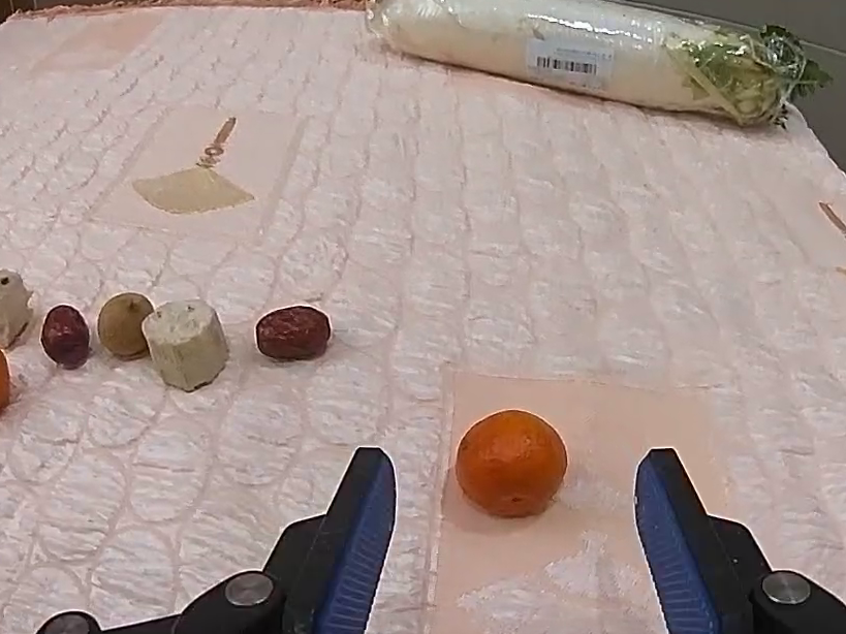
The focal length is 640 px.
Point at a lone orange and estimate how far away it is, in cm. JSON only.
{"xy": [511, 462], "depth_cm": 18.5}
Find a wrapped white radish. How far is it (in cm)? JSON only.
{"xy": [584, 56], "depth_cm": 41.0}
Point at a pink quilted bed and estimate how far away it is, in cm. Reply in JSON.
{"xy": [398, 234], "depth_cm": 30.3}
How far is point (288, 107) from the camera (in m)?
0.387
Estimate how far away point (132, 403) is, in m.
0.210
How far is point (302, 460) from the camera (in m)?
0.206
